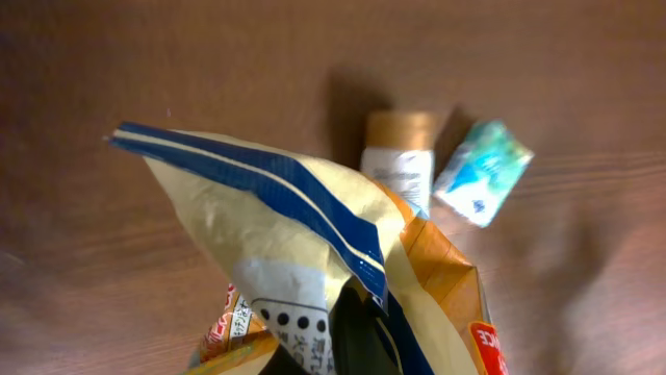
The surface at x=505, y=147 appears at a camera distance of 28 cm.
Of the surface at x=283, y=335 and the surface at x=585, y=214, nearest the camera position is the surface at x=283, y=335.
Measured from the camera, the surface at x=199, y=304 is 24 cm away.
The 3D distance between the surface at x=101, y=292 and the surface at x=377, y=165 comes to 20 cm.
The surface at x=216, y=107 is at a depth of 23 cm.
